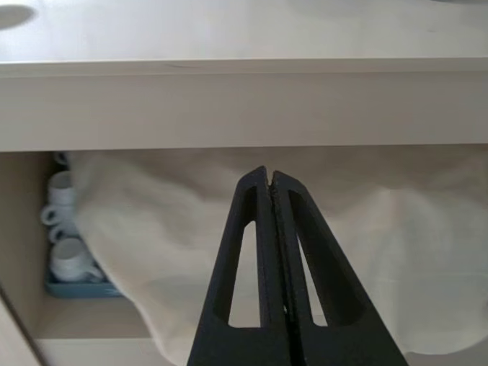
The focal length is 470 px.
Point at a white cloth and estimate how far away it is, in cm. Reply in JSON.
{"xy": [406, 198], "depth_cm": 71.2}
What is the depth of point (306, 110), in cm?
47.0
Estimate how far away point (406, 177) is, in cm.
72.8
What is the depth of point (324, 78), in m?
0.445
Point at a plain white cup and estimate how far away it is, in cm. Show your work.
Position in the image: (73, 266)
Edge pixels: (72, 238), (77, 281)
Apparent span = sqrt((77 - 72)^2 + (281 - 238)^2) = 43 px
Actual span: about 7.4 cm
Distance from the camera = focal length * actual span / apparent span = 470 * 7.4 / 43 = 80.9 cm
